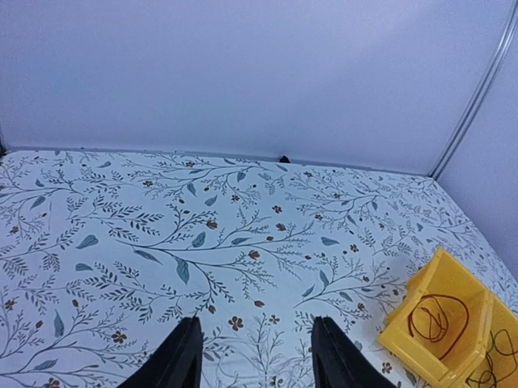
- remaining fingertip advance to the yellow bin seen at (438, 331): 133 mm
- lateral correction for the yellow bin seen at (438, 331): Right
